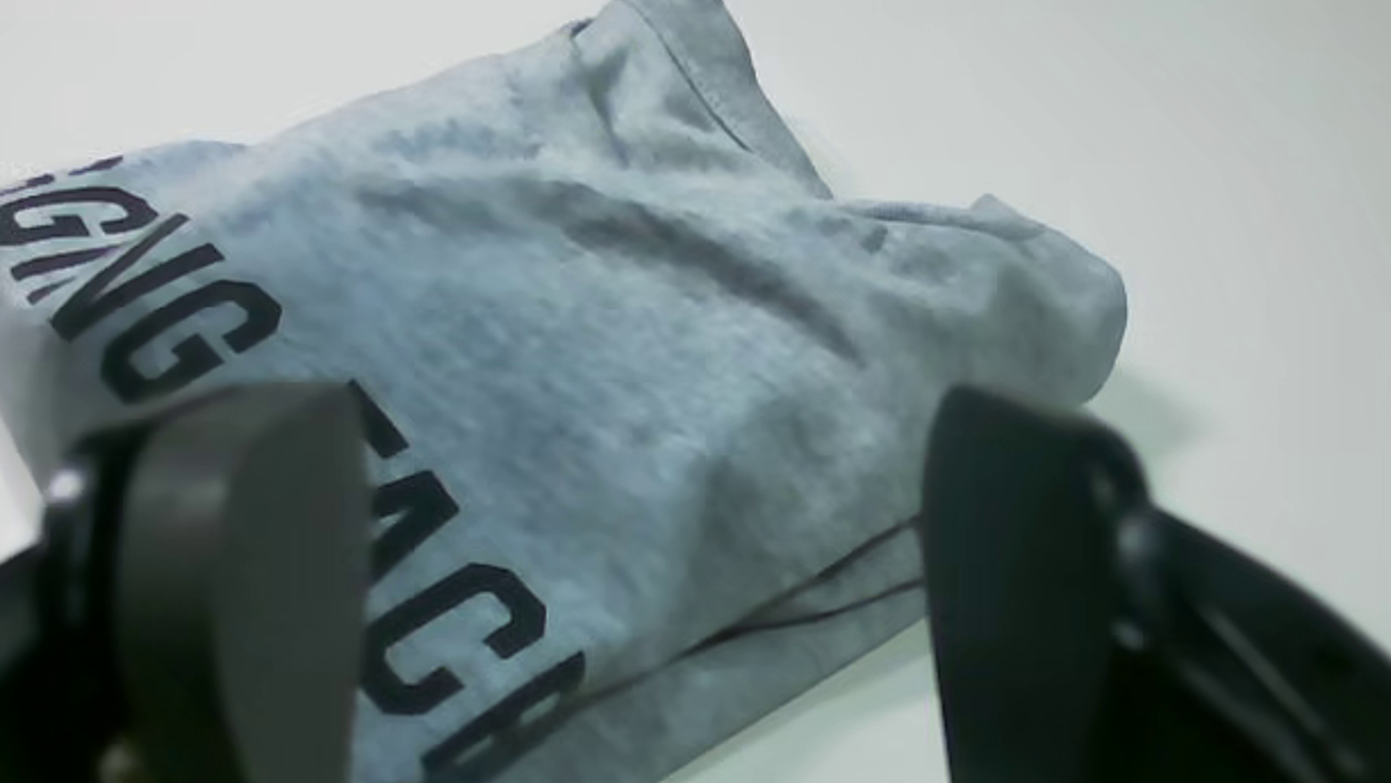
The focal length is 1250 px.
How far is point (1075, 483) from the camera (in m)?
0.087
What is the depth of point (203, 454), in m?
0.085
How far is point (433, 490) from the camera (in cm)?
21.0
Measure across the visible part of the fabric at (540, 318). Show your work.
Real span ≈ 14.5 cm
Edges: (420, 84), (748, 721)
Apparent span = √((748 - 420)² + (721 - 84)²) = 716 px
